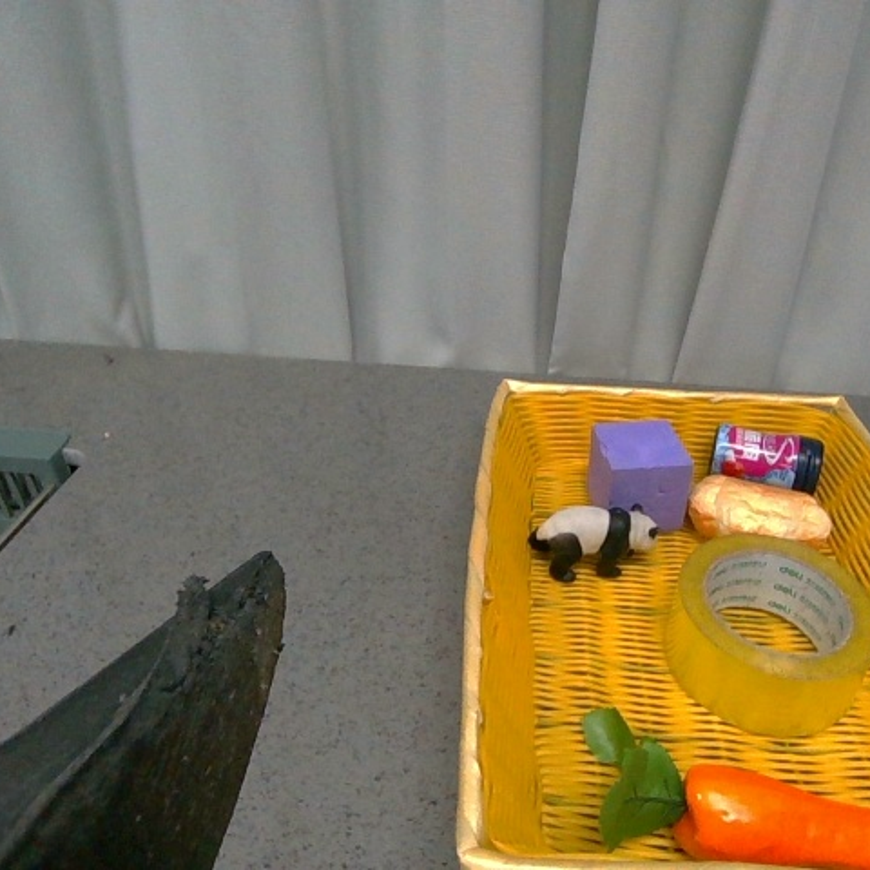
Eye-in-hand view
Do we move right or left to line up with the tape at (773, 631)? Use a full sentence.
Relative to the end effector, the tape at (773, 631) falls on the right.
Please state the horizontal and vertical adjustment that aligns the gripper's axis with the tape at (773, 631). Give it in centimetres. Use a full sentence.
The sideways and vertical offset from the gripper's axis to the tape at (773, 631) is 15.7 centimetres to the right and 26.6 centimetres down.
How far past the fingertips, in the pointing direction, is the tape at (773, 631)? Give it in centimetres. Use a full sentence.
The gripper's remaining advance to be level with the tape at (773, 631) is 26.0 centimetres.
